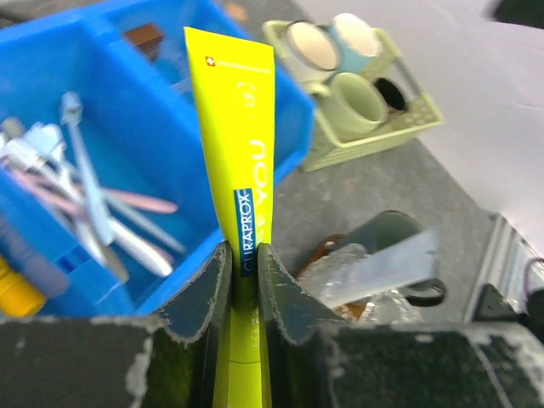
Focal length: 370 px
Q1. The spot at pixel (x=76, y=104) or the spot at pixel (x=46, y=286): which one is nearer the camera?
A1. spot at pixel (x=46, y=286)

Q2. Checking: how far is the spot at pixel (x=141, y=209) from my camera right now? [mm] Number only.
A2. 373

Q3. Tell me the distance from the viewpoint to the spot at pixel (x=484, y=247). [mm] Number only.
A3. 695

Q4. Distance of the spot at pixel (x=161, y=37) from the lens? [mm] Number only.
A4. 393

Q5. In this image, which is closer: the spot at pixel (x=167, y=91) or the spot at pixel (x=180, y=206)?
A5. spot at pixel (x=167, y=91)

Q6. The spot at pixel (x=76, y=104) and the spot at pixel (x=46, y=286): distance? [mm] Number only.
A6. 190

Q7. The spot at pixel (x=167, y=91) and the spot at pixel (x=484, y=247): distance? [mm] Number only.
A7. 638

